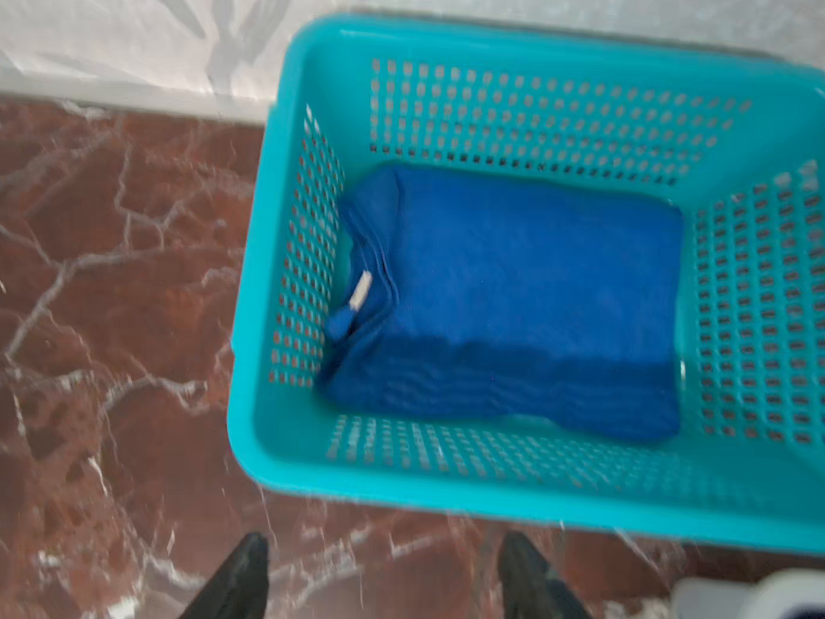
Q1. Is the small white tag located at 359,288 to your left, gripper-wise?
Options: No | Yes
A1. Yes

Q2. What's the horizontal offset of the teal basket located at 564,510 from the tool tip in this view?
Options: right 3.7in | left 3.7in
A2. right 3.7in

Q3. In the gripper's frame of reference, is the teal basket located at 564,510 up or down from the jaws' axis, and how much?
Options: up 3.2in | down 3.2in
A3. down 3.2in

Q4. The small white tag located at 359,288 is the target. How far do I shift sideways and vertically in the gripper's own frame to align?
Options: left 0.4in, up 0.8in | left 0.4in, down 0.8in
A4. left 0.4in, down 0.8in

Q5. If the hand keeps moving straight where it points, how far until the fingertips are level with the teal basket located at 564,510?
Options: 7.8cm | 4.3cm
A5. 7.8cm

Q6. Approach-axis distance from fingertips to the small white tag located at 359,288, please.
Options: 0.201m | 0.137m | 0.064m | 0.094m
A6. 0.201m

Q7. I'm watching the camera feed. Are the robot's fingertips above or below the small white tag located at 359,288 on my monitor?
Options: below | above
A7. below

